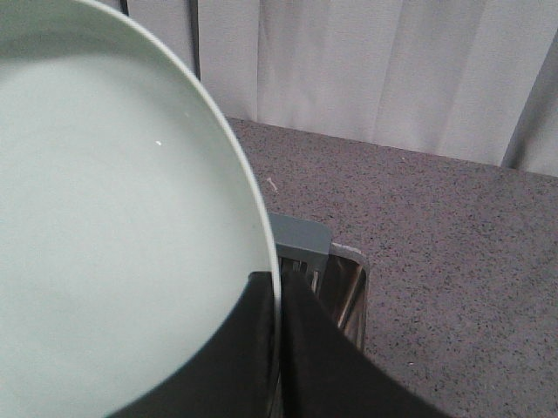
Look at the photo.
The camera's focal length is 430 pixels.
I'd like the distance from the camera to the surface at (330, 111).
Somewhere near 50.6 centimetres.
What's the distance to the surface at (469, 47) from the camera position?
Depth: 42.9 centimetres.
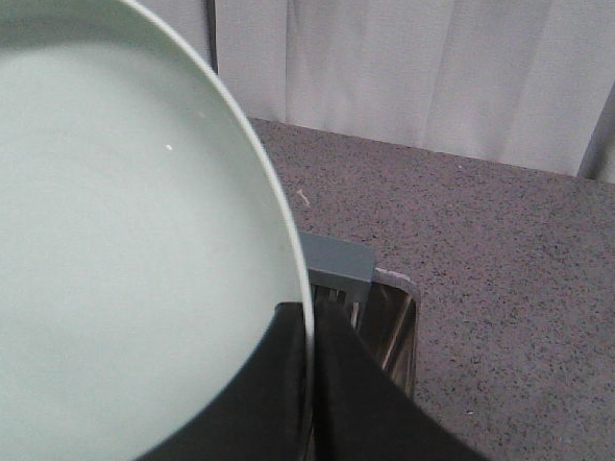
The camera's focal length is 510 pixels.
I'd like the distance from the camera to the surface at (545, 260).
Somewhere near 41.4 centimetres.
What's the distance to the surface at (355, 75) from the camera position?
Depth: 48.4 centimetres.
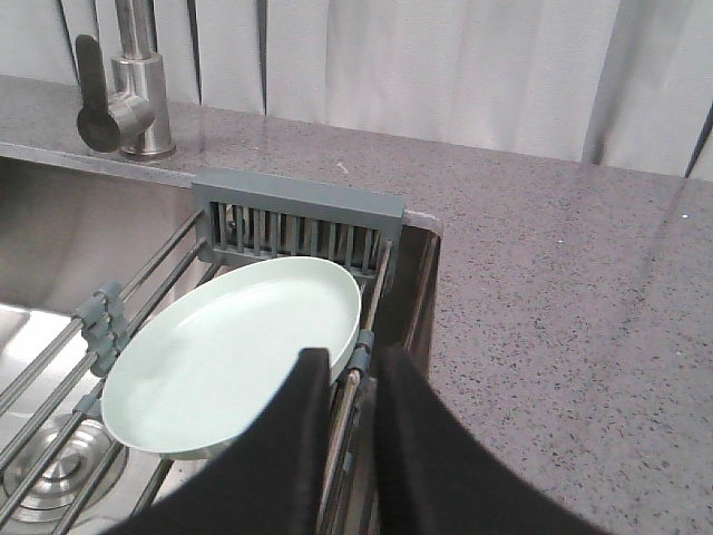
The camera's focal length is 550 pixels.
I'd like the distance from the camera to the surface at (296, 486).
Somewhere near 6.8 centimetres.
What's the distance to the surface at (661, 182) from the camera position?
Depth: 58.6 centimetres.
